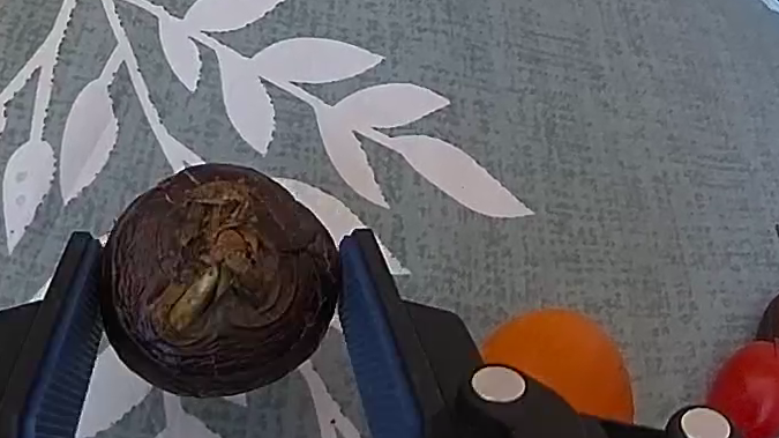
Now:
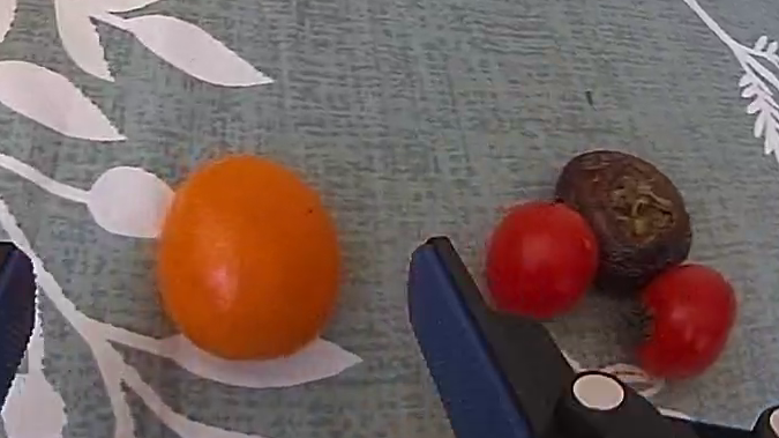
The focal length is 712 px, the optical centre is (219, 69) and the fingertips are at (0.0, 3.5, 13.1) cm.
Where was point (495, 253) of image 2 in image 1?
[721, 387]
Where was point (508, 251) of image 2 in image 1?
[735, 387]
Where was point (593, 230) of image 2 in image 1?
out of view
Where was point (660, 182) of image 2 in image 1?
out of view
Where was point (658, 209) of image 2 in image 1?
out of view
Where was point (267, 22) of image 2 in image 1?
[521, 149]
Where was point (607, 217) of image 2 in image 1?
out of view
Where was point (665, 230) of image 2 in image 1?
out of view
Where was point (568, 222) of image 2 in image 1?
out of view
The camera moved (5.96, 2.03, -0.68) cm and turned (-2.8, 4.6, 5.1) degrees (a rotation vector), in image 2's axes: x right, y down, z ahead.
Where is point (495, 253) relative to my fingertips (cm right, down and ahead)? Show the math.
In image 1: (721, 387)
Lens distortion: too large to triangulate
Depth by eye ≈ 15.1 cm
Right of the camera ≈ 6.3 cm
Down from the camera ≈ 4.2 cm
Offset = (right, down, depth) − fingertips = (6.3, 4.2, 15.1) − (0.0, 3.5, 13.1) = (6.3, 0.7, 2.0) cm
Between the fingers? no
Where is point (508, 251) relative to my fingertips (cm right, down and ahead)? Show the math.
In image 1: (735, 387)
Lens distortion: too large to triangulate
Depth by eye ≈ 14.8 cm
Right of the camera ≈ 6.5 cm
Down from the camera ≈ 4.1 cm
Offset = (right, down, depth) − fingertips = (6.5, 4.1, 14.8) − (0.0, 3.5, 13.1) = (6.5, 0.6, 1.7) cm
Between the fingers? no
